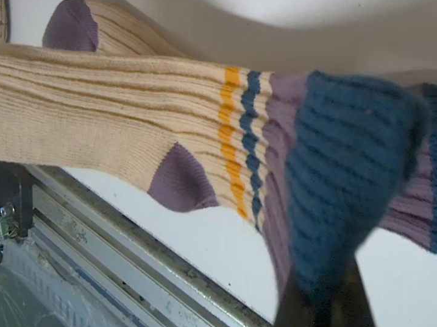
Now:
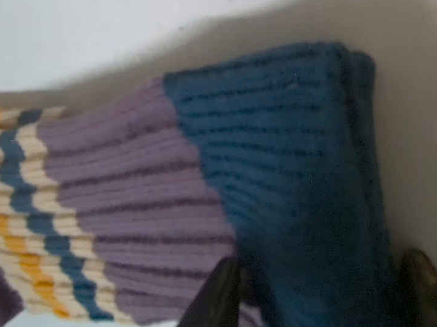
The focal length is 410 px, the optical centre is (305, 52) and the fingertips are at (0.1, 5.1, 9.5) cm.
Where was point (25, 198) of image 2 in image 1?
[248, 120]
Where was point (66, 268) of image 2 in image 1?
[253, 182]
